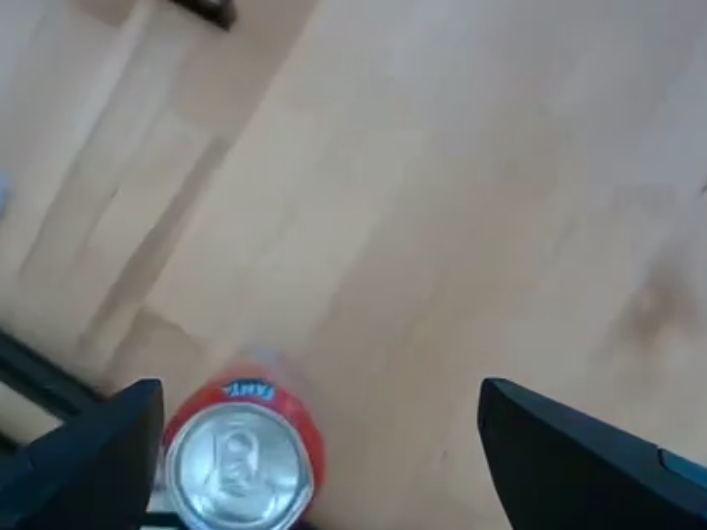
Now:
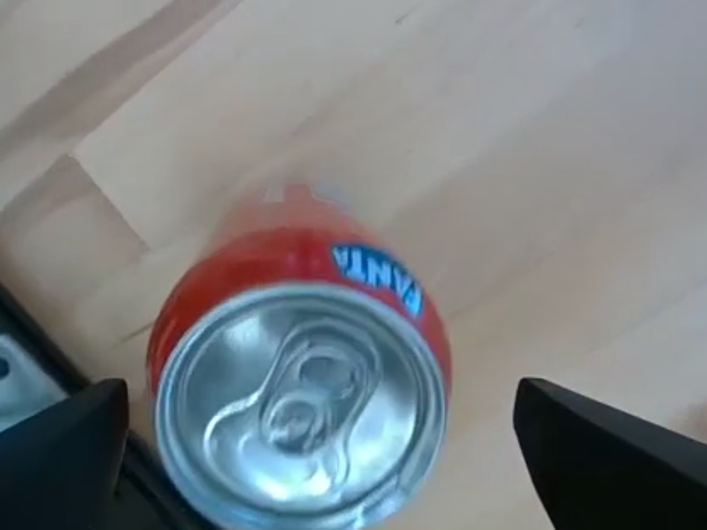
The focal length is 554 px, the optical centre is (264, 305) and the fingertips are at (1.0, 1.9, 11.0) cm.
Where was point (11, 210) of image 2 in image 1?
[118, 353]
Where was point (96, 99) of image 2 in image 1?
[149, 266]
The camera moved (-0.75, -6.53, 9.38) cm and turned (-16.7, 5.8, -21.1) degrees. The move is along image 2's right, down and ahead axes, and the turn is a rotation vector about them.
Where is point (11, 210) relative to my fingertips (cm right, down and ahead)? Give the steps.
Same point in image 1: (118, 353)
Lens distortion: small
Without the rotation = (118, 353) rotated by (16.7, -5.8, 21.1) degrees = (74, 121)
Disparity in y = 121 - 210 = -89 px
Pixels from centre = 121 - 305 = -184 px
Depth = (focal length × move down - pixels from centre × move ahead) / disparity = (554 × (-6.53) - (-184) × 9.38) / (-89) = (-3617.62 - (-1725.92)) / (-89) = -1891.7 / (-89) = 21.3 cm
Right of the camera = (x - centre x) × depth / focal length = (11 - 264) × 21.3 / 554 = -9.7 cm
Down from the camera = (y - centre y) × depth / focal length = (210 - 305) × 21.3 / 554 = -3.7 cm
Offset = (right, down, depth) - fingertips = (-9.7, -3.7, 21.3) - (1.0, 1.9, 11.0) = (-10.7, -5.6, 10.3) cm
Is that point where the fingertips would close? no
